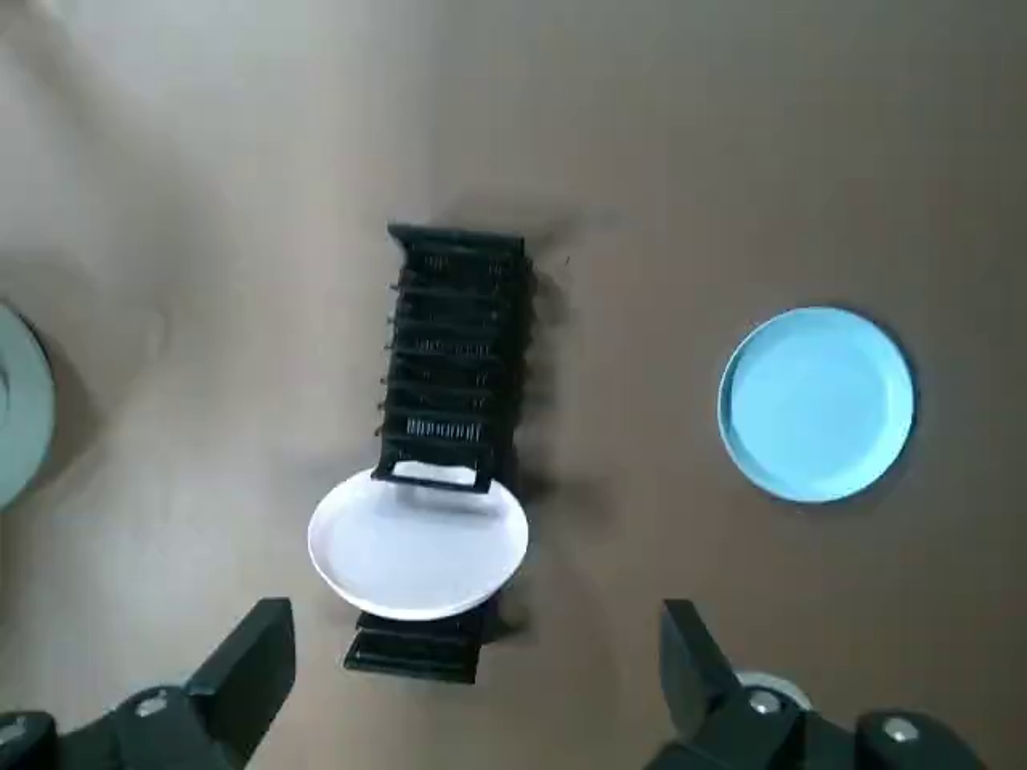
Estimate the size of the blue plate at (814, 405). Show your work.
Real size ≈ 18.6 cm
Opposite edges: (816, 307), (816, 501)
Apparent size = 501 - 307 = 194 px
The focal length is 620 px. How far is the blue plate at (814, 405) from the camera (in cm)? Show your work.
Distance = focal length · real size / apparent size = 620 · 18.6 / 194 = 59.4 cm
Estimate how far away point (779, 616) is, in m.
0.615
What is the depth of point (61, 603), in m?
0.636
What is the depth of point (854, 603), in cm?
61.2
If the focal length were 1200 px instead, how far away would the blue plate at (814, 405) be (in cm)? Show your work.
Distance = focal length · real size / apparent size = 1200 · 18.6 / 194 = 115.1 cm
